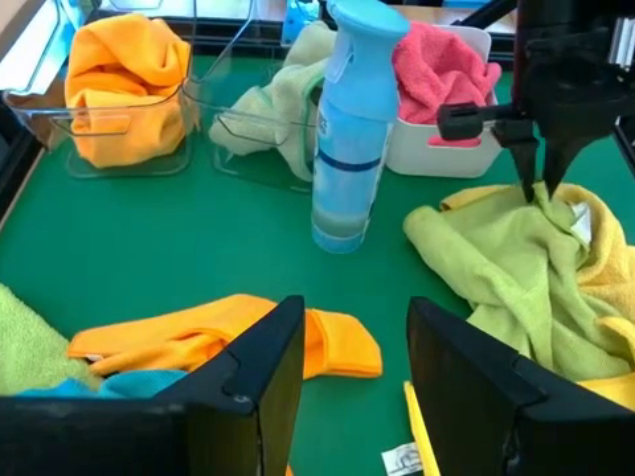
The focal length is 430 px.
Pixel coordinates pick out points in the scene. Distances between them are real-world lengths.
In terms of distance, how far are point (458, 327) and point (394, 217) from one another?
39.1 centimetres

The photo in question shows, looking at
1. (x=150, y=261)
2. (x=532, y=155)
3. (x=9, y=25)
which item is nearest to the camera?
(x=532, y=155)

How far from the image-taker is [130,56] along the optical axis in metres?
0.47

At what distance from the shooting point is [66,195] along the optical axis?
0.46 meters

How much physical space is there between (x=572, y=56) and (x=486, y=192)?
151mm

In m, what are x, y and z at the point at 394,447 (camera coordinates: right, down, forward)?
(0.061, 0.166, 0.338)

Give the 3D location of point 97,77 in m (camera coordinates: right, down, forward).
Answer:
(-0.243, -0.177, 0.464)

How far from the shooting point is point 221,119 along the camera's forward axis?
1.366 ft

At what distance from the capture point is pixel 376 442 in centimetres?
33.9

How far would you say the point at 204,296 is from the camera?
15.78 inches

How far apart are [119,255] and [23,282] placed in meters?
0.09

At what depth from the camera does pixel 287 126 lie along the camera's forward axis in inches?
16.50

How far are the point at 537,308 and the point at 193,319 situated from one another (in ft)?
0.93

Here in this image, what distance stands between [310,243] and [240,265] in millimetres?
75

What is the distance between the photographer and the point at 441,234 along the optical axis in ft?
1.33

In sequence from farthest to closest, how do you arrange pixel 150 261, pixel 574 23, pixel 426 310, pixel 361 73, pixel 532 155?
1. pixel 150 261
2. pixel 532 155
3. pixel 574 23
4. pixel 361 73
5. pixel 426 310

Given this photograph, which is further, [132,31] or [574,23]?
[132,31]

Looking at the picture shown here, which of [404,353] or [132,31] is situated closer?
[404,353]

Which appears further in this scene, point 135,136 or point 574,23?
point 135,136

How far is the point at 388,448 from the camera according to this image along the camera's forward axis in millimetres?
337

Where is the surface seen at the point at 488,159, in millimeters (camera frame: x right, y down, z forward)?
(191, -88, 483)

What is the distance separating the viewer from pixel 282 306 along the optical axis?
0.10m

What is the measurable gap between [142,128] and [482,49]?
0.42 m
